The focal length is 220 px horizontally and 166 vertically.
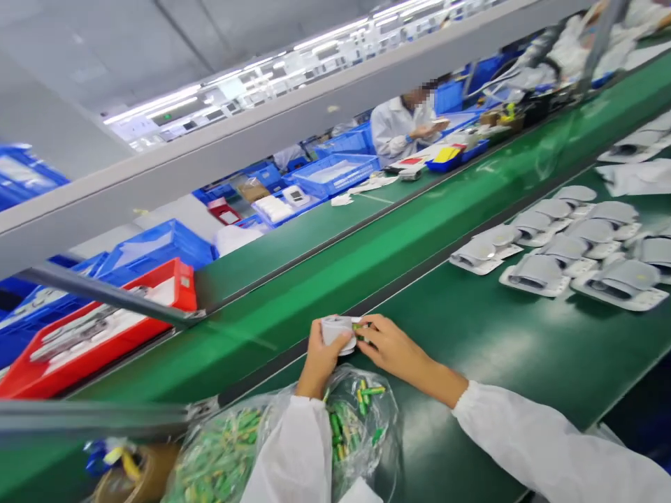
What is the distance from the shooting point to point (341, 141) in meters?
2.554

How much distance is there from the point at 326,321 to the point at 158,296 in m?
0.905

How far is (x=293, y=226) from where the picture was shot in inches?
42.55

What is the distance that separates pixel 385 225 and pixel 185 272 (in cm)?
87.8

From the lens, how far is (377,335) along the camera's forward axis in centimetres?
37.0

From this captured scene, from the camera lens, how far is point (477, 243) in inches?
18.74

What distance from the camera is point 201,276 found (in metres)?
0.938

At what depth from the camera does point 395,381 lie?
14.93 inches

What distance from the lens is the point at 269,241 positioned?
1.008 m

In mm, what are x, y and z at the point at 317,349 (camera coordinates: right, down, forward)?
(-33, 243, 407)

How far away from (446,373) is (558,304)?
0.294m

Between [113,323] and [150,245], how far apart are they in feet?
2.689

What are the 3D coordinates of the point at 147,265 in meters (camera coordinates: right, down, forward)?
(-0.936, 0.092, 1.121)

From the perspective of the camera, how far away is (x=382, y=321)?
1.292ft

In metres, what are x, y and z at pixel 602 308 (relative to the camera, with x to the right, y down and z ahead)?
(0.465, 0.130, 0.366)

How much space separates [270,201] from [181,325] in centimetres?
122.5

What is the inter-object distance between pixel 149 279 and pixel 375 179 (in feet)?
4.108

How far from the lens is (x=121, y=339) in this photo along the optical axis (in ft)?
2.195
